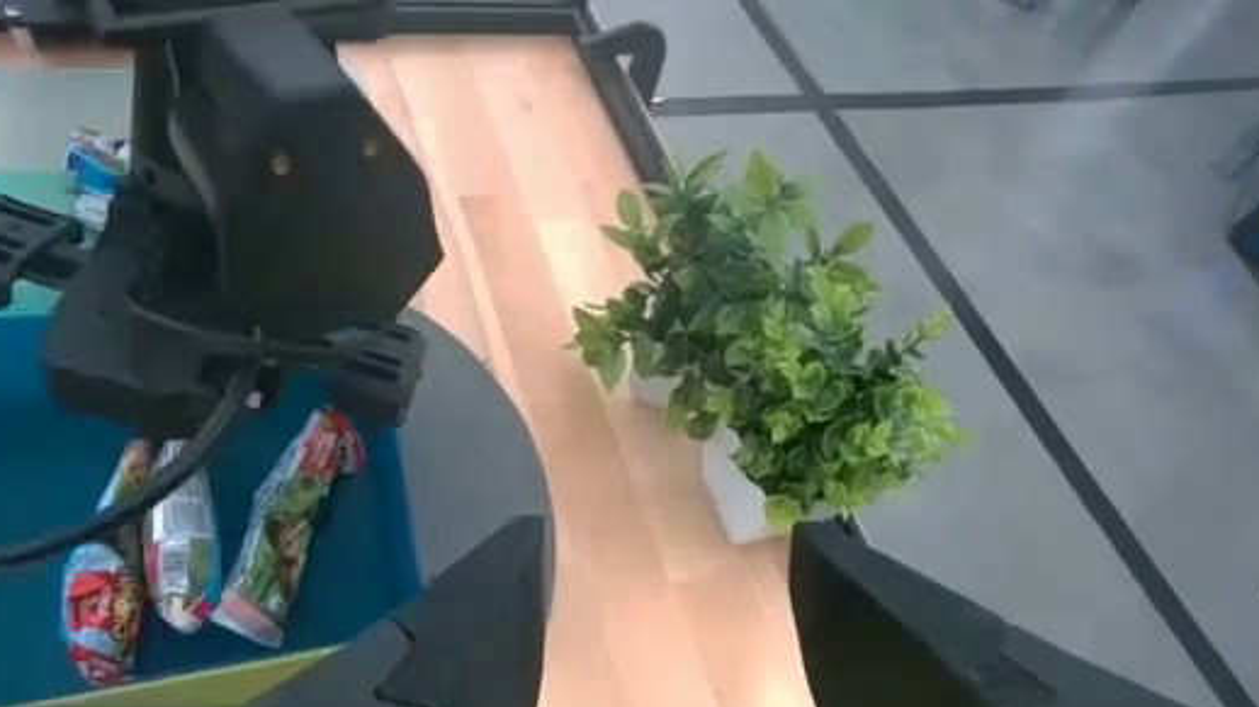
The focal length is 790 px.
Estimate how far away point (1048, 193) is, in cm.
231.5
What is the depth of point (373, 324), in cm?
25.8
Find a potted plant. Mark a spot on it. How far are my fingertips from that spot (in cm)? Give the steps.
Where the fingertips would meet: pixel (666, 565), depth ≈ 10.9 cm
Potted plant: pixel (706, 241), depth ≈ 42.5 cm
Ahead = object depth − fingertip depth = 42.5 − 10.9 = 31.6 cm
Right of the fingertips ≈ 5.2 cm
Down from the fingertips ≈ -12.2 cm
Distance = √(ahead² + right² + down²) = √(31.6² + 5.2² + (-12.2)²) = 34.3 cm
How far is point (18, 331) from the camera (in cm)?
37.5
